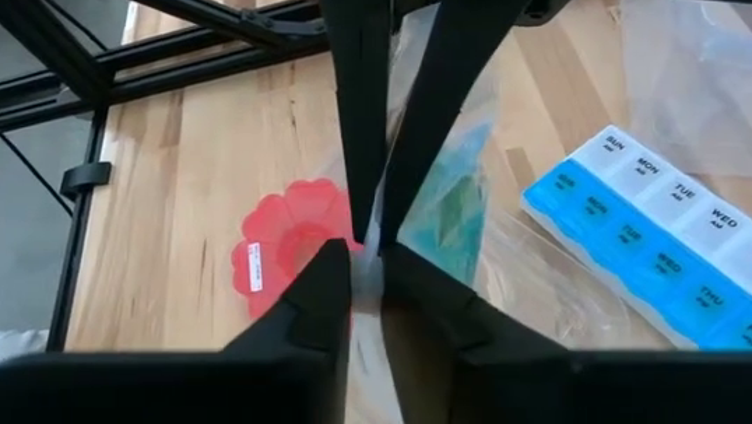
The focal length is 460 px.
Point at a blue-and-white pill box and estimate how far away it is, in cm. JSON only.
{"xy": [668, 244], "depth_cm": 28.8}
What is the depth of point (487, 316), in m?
0.069
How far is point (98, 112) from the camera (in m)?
0.538
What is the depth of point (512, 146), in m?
0.385
